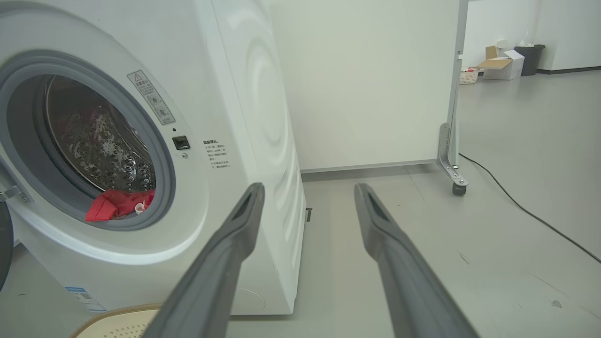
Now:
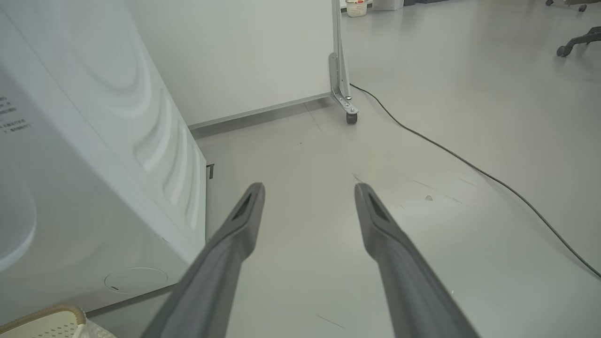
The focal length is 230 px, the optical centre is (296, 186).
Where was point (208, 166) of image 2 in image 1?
[307, 209]
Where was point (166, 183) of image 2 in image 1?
[285, 221]
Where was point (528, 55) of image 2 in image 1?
out of view
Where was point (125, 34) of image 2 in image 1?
[281, 99]
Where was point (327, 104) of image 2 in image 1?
[431, 170]
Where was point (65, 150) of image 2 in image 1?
[243, 186]
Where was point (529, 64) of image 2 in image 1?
out of view
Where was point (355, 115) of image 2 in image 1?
[463, 187]
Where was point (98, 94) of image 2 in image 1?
[265, 146]
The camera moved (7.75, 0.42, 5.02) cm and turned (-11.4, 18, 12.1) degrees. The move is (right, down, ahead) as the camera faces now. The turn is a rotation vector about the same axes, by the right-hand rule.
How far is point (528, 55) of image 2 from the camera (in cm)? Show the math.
In image 1: out of view, so can't triangulate
Depth by eye: about 117.5 cm
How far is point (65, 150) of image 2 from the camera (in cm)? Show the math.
In image 1: (243, 186)
Lens distortion: too large to triangulate
Depth by eye: about 26.4 cm
